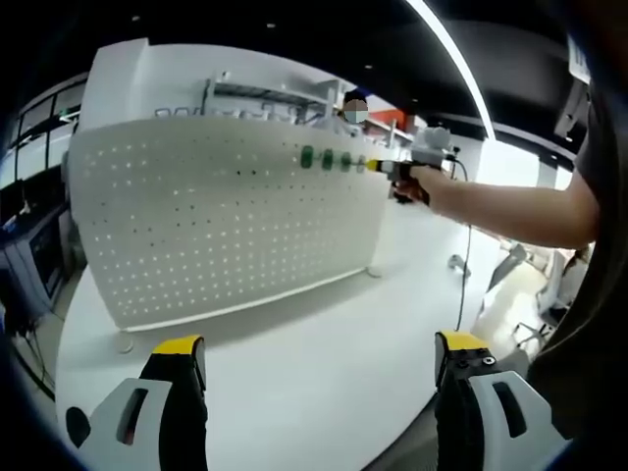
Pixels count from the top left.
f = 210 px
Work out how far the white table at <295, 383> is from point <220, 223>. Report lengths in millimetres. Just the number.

292

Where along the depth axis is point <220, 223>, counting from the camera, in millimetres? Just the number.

322

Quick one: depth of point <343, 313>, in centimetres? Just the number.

45.5

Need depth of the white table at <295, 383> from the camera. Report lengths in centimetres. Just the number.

27.7

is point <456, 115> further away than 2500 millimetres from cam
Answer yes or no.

yes

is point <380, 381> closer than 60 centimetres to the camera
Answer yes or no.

yes

